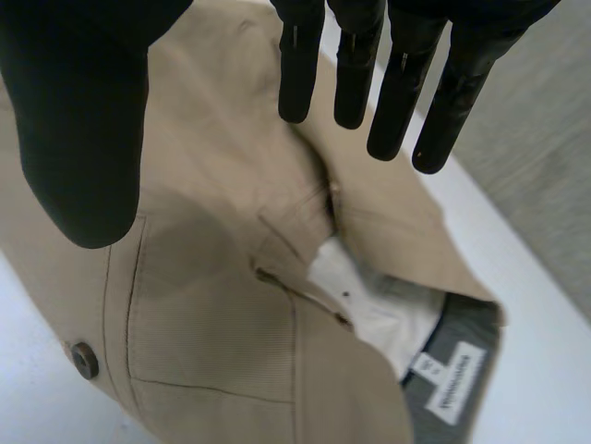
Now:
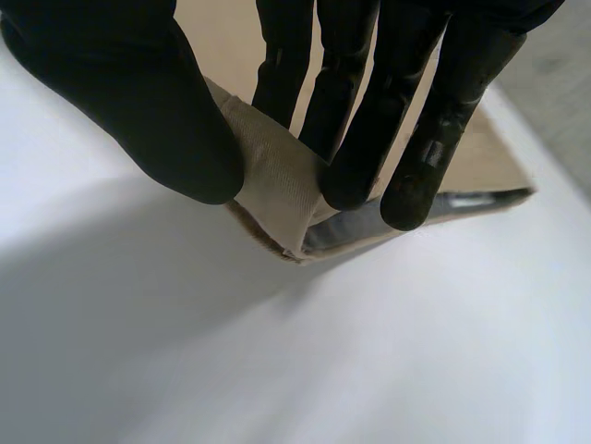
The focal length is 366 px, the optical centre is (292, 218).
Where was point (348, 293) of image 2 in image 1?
out of view
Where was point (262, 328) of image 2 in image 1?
out of view
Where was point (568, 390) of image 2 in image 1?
out of view
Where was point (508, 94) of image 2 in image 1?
[576, 301]
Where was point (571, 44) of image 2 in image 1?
out of view
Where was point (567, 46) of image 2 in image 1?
out of view
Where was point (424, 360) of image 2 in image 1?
out of view
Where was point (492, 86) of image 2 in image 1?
[557, 290]
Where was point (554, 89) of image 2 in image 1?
out of view
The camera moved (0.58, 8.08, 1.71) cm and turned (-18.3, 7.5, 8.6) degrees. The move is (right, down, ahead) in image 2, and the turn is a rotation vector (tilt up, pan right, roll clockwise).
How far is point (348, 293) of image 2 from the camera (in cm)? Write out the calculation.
In image 1: out of view, so can't triangulate
Depth by eye ≈ 20.9 cm
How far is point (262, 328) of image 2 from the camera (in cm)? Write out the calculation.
In image 1: out of view, so can't triangulate
Depth by eye ≈ 17.3 cm
